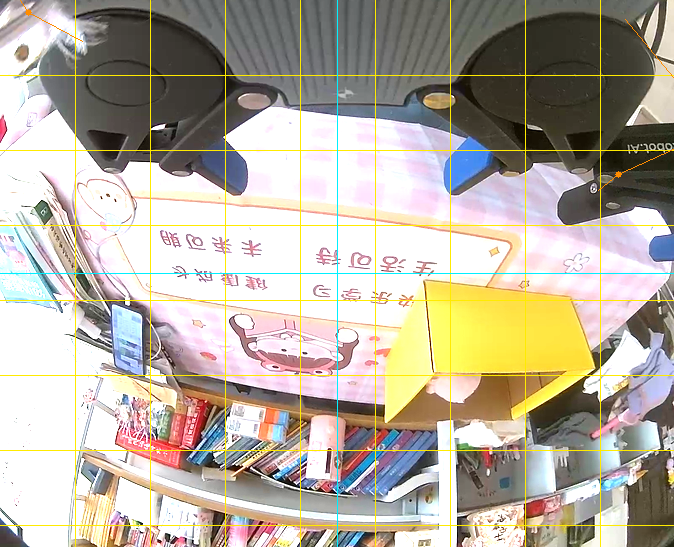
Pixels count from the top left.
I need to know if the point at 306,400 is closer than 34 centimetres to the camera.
Nope.
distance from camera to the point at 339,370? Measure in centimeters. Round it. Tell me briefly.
58 centimetres or so.
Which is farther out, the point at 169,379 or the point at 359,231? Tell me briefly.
The point at 169,379 is deeper.
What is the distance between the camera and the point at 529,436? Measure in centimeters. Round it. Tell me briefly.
The camera is 82 centimetres from the point at 529,436.
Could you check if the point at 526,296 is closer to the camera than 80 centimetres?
Yep.
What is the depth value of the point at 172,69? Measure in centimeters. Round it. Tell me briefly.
4 centimetres, roughly.
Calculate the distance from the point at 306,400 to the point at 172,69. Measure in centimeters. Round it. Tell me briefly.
Just about 82 centimetres.
